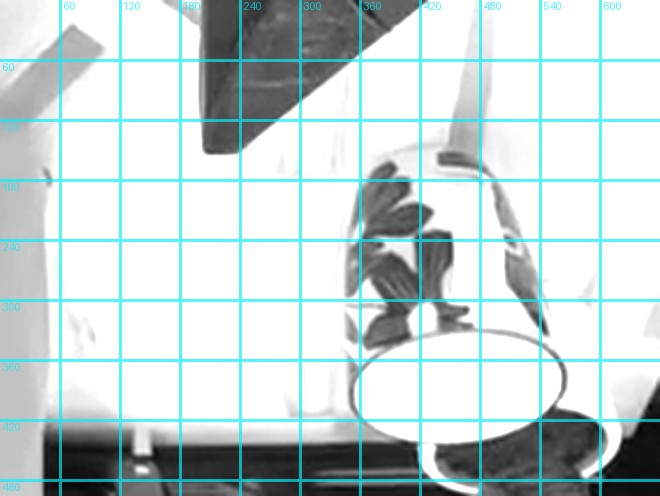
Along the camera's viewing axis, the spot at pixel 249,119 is 9.6 centimeters out.
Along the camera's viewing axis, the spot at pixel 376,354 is 41.0 centimeters out.
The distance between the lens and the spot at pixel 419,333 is 40.2 centimeters.
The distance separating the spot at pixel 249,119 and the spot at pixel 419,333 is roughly 31.2 centimeters.
